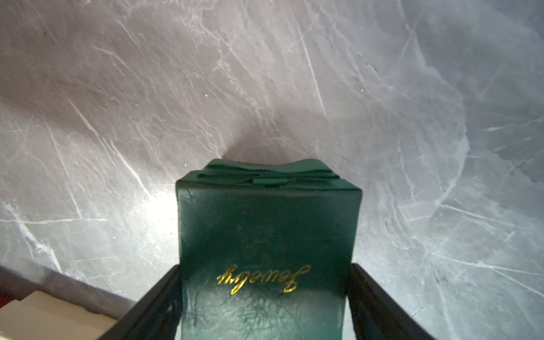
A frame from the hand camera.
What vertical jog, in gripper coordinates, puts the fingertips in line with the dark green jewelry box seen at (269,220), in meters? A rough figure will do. It's 0.03 m up in the gripper's frame.
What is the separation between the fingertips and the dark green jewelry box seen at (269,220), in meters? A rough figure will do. Estimated at 0.03 m.
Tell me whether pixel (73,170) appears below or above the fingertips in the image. Pixel (73,170) appears above the fingertips in the image.
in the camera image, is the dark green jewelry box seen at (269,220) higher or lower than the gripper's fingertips In the camera image, the dark green jewelry box seen at (269,220) appears higher than the gripper's fingertips.
